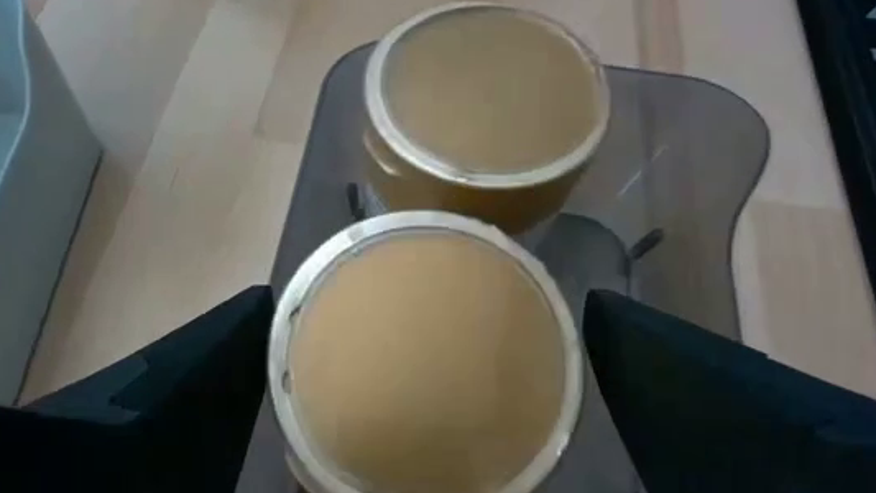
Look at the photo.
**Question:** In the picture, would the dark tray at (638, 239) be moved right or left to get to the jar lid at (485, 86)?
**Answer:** left

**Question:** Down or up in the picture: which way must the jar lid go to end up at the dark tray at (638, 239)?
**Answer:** down

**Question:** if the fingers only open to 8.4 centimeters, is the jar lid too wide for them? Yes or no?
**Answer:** no

